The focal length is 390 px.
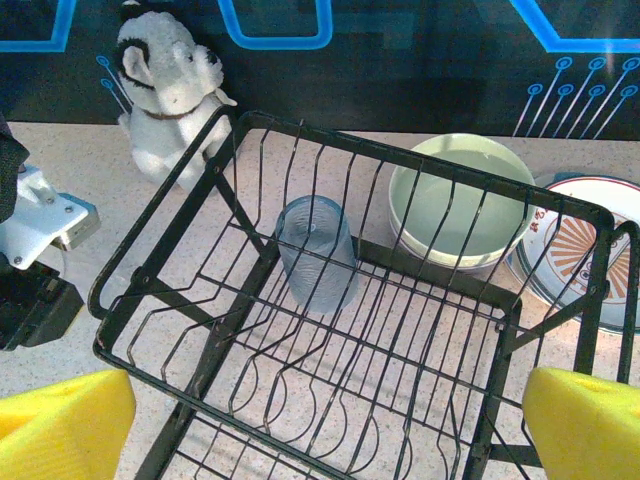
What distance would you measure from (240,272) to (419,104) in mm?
340

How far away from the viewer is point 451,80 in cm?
50.7

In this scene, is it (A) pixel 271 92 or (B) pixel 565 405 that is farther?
(A) pixel 271 92

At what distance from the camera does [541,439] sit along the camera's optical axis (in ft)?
0.285

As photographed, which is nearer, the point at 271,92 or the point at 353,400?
the point at 353,400

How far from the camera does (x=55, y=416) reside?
69 millimetres

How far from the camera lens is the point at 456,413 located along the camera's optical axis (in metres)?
0.420

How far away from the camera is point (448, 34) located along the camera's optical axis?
1.482 ft

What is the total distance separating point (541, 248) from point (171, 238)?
41.9 centimetres

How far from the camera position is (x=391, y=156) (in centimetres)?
28.0

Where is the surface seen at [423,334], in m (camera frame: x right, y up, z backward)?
(0.120, -0.106, -0.460)

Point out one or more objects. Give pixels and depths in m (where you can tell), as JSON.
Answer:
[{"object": "dog figurine", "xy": [165, 81], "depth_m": 0.437}, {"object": "orange-rimmed plate", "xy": [585, 251]}, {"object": "pale green bowl", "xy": [460, 216], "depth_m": 0.524}, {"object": "ribbed tumbler", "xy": [322, 279]}]

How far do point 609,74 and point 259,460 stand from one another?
60.5cm

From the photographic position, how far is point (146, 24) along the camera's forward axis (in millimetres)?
430

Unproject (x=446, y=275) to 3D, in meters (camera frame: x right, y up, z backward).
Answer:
(0.143, -0.036, -0.448)

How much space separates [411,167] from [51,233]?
26.4 centimetres

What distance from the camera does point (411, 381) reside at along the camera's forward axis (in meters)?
0.439

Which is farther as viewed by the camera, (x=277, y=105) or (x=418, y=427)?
(x=277, y=105)
